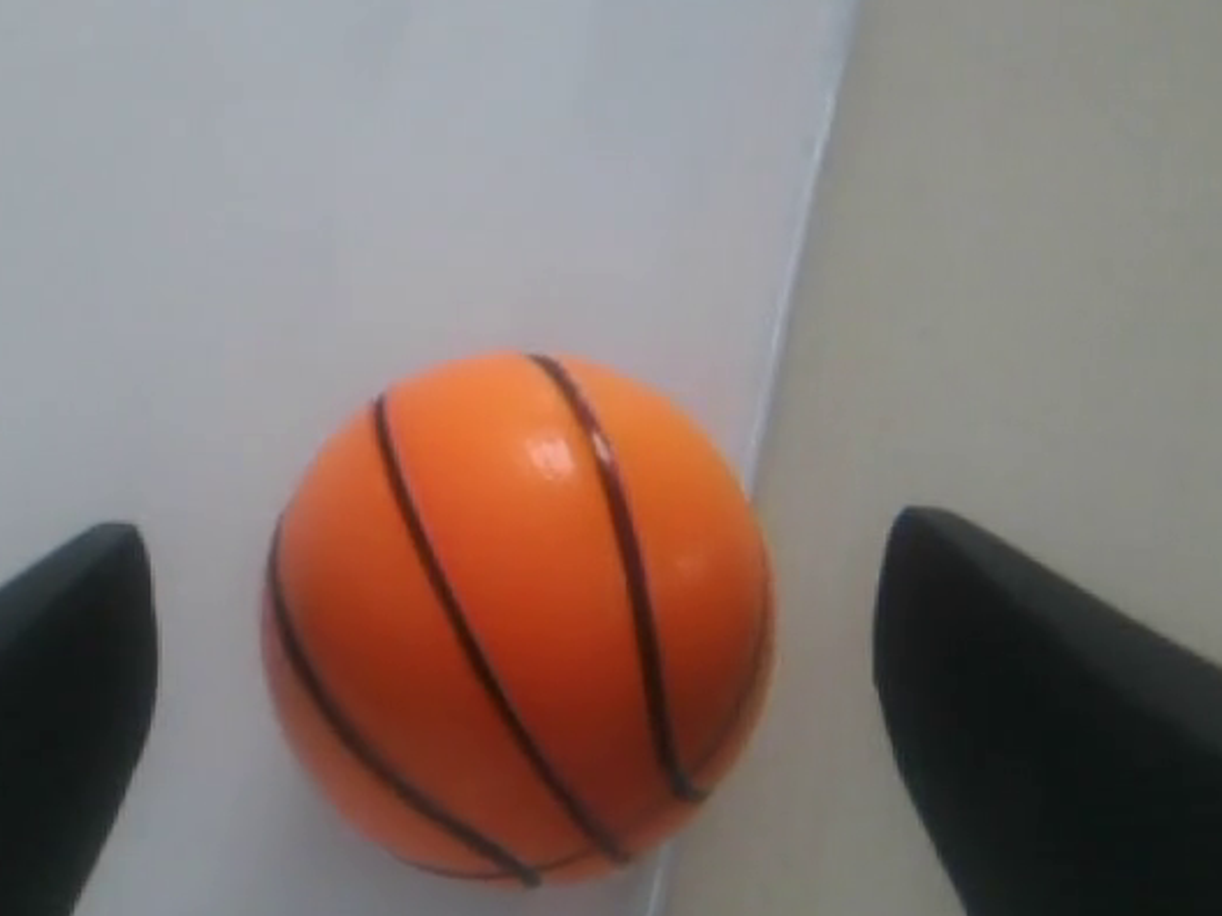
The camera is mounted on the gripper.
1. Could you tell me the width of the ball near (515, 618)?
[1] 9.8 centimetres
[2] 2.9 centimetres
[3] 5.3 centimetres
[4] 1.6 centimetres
3
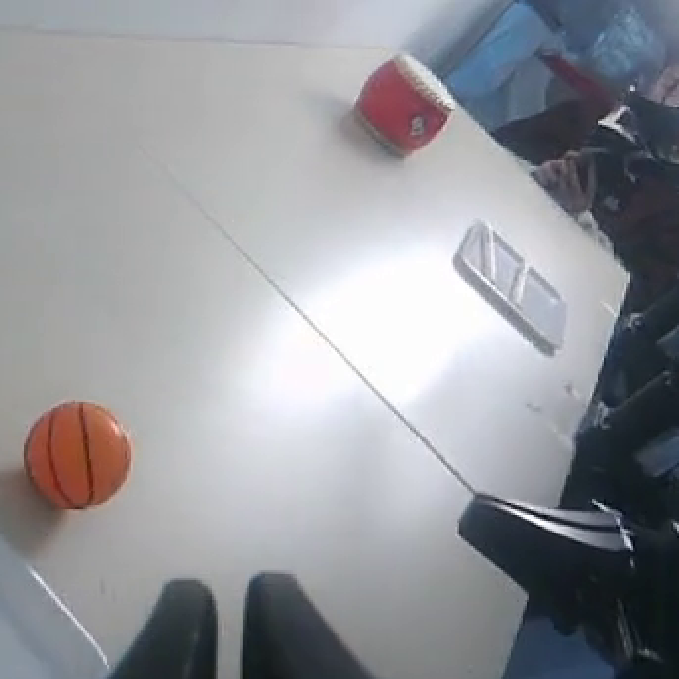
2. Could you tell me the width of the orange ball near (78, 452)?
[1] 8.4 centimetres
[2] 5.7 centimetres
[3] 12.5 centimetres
2
